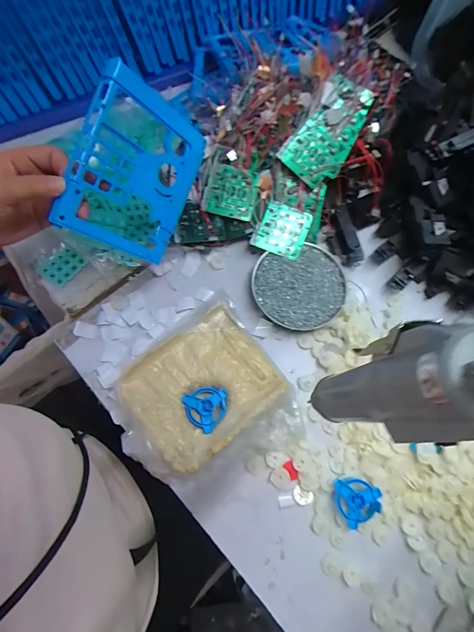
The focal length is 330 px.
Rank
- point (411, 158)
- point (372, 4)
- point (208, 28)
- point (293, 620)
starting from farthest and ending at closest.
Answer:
point (372, 4), point (208, 28), point (411, 158), point (293, 620)

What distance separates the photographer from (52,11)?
441mm

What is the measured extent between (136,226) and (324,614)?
540 mm

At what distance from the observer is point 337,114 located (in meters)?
0.466

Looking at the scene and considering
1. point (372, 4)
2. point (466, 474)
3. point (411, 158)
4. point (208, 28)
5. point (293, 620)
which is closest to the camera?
point (293, 620)

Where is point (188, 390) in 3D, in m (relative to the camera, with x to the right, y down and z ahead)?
(-0.062, 0.096, 0.432)

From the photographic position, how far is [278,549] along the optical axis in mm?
397

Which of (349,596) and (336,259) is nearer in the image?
(349,596)

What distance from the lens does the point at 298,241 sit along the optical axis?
49.6 cm

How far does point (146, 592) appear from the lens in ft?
1.297

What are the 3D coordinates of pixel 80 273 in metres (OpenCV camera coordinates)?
(-0.227, -0.062, 0.483)

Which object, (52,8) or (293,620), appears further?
(52,8)

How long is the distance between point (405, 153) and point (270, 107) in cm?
20.9

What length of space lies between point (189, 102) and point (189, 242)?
0.983ft

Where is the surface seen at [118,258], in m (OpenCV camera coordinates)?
(-0.170, -0.082, 0.477)

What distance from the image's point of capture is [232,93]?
52.3cm

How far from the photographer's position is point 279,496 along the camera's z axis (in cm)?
41.2

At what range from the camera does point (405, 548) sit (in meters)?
0.400

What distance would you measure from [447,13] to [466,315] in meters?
0.453

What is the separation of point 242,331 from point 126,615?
11.86 inches

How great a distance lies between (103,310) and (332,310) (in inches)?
12.99

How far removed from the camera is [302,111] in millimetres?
485

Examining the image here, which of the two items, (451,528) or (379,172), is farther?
(379,172)
